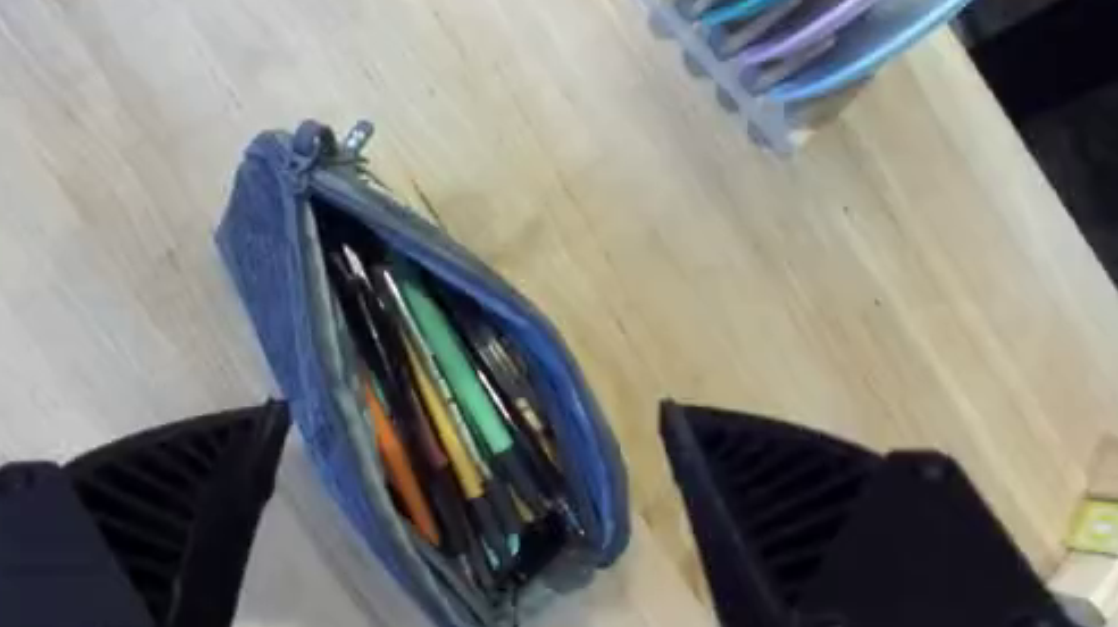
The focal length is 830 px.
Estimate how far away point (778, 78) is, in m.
0.410
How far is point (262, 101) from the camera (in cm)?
39.4
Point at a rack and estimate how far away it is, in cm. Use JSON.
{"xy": [737, 92], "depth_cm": 43.7}
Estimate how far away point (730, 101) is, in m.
0.444
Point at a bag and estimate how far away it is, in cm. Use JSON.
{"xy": [298, 294], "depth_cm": 31.7}
